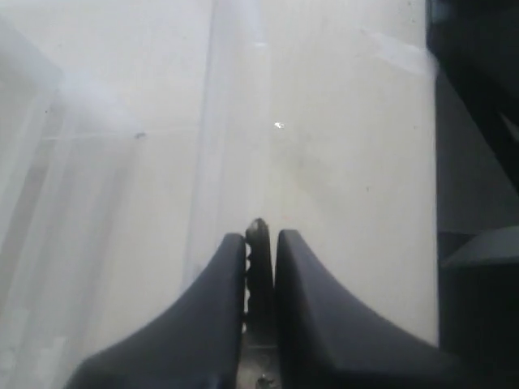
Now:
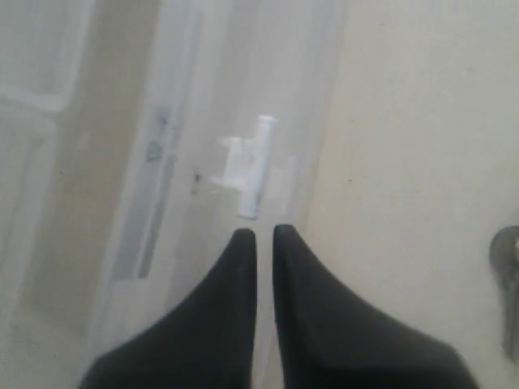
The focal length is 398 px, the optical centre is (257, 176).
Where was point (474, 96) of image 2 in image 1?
hidden
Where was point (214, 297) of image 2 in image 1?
on the gripper
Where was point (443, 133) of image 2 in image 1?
hidden
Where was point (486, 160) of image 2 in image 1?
hidden
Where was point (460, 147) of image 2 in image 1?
hidden
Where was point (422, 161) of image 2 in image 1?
hidden
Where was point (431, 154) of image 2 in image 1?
hidden
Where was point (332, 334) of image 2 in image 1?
on the gripper
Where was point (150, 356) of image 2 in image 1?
on the gripper
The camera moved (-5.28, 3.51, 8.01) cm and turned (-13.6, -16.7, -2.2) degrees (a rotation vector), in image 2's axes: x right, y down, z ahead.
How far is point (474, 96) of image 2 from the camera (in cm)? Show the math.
Same point in image 1: hidden, so can't triangulate
Depth ≈ 18.7 cm
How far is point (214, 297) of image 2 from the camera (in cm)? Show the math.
Same point in image 1: it moves with the camera, so can't triangulate
Depth ≈ 8.2 cm
